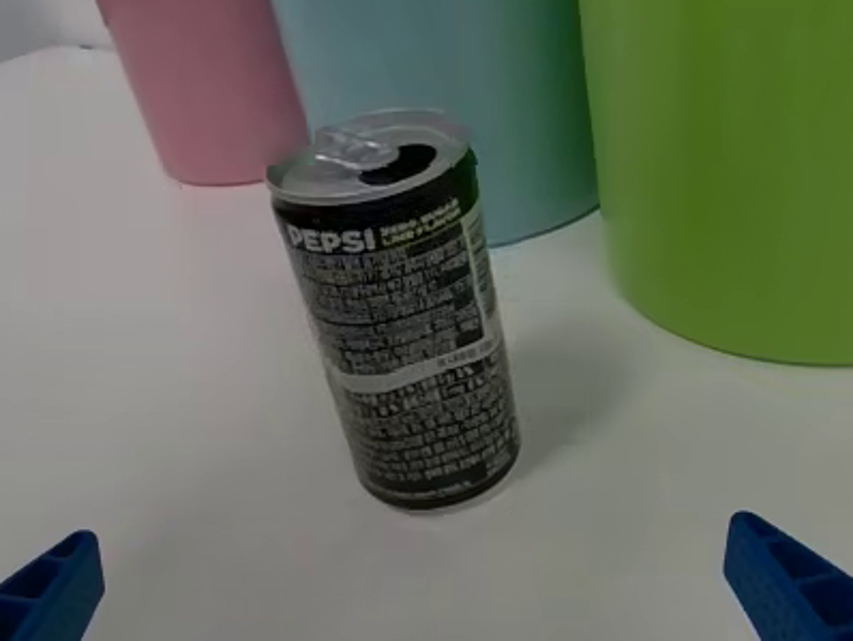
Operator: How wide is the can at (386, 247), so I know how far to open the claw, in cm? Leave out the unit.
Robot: 4.7
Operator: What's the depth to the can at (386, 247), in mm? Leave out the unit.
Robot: 194
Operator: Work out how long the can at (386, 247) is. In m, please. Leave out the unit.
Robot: 0.110
